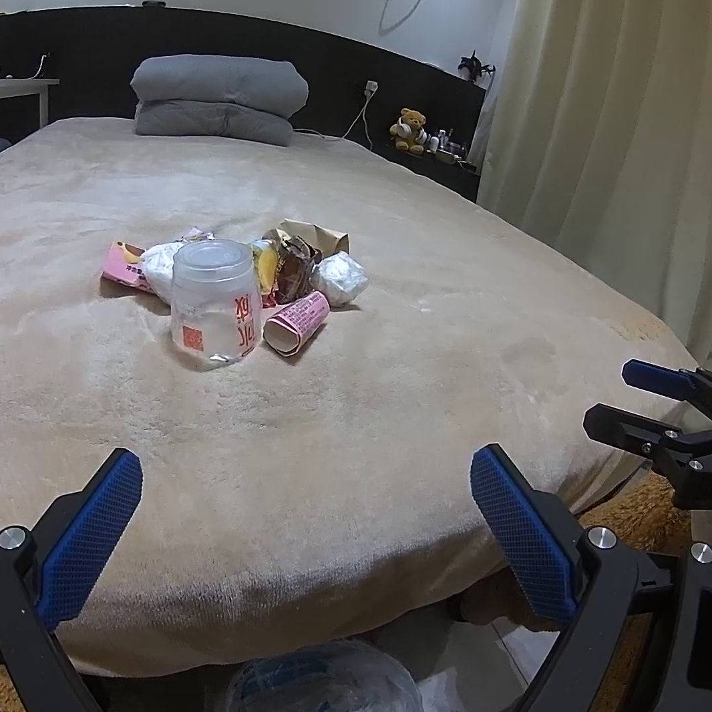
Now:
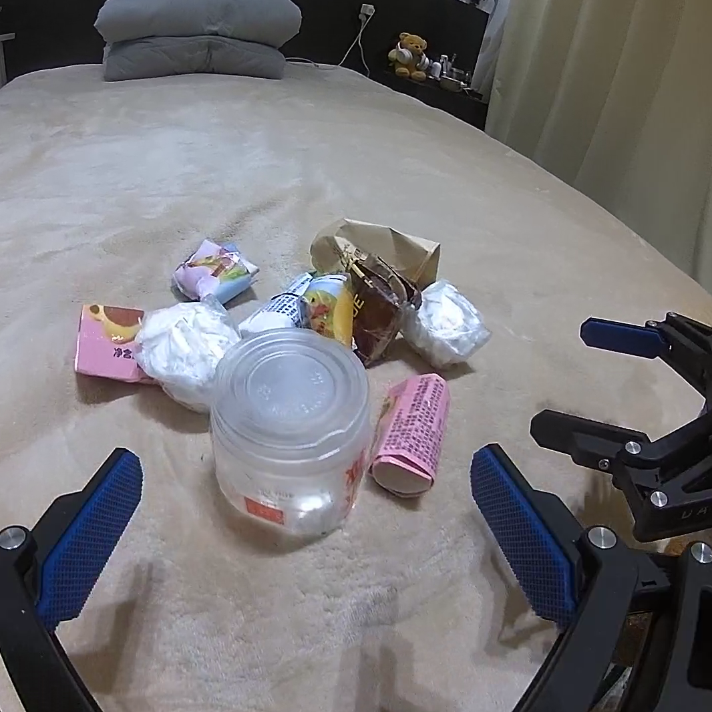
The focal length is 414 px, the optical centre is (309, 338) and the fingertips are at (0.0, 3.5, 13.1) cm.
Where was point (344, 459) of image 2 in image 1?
[234, 288]
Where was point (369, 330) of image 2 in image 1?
[286, 277]
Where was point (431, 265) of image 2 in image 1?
[340, 247]
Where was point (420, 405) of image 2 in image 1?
[301, 301]
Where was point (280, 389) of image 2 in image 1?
[204, 253]
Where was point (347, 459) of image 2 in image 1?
[236, 289]
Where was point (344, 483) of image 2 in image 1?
[235, 312]
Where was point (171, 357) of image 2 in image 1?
[159, 264]
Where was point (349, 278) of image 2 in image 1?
[277, 247]
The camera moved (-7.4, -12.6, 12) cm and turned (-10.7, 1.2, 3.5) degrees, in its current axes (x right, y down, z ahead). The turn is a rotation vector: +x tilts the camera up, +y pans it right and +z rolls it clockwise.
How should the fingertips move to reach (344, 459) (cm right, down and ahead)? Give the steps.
In image 1: (234, 288)
Lens distortion: small
With the camera's turn undone = (234, 288) rotated by (10.7, -1.2, -3.5) degrees = (216, 212)
Disparity in y = 212 − 459 = -247 px
Pixels from centre = 212 − 338 = -126 px
Depth = (focal length × move down − pixels from centre × move ahead) / disparity = (414 × (-12.6) − (-126) × 12) / (-247) = (-5216.4 − (-1512)) / (-247) = -3704.4 / (-247) = 15.0 cm
Right of the camera = (x − centre x) × depth / focal length = (344 − 309) × 15.0 / 414 = 1.3 cm
Down from the camera = (y − centre y) × depth / focal length = (459 − 338) × 15.0 / 414 = 4.4 cm
From the fingertips = (right, down, depth) − fingertips = (1.3, 4.4, 15.0) − (0.0, 3.5, 13.1) = (1.3, 0.9, 1.9) cm
Would closing now pinch that exact spot? no
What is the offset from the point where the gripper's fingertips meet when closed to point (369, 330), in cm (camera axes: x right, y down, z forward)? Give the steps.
In image 1: (286, 277)
Lens distortion: small
With the camera's turn undone = (286, 277) rotated by (10.7, -1.2, -3.5) degrees = (270, 197)
Disparity in y = 197 − 330 = -133 px
Pixels from centre = 197 − 338 = -141 px
Depth = (focal length × move down − pixels from centre × move ahead) / disparity = (414 × (-12.6) − (-141) × 12) / (-133) = (-5216.4 − (-1692)) / (-133) = -3524.4 / (-133) = 26.5 cm
Right of the camera = (x − centre x) × depth / focal length = (369 − 309) × 26.5 / 414 = 3.8 cm
Down from the camera = (y − centre y) × depth / focal length = (330 − 338) × 26.5 / 414 = -0.5 cm
From the fingertips = (right, down, depth) − fingertips = (3.8, -0.5, 26.5) − (0.0, 3.5, 13.1) = (3.8, -4.0, 13.4) cm
Would closing now pinch that exact spot? no
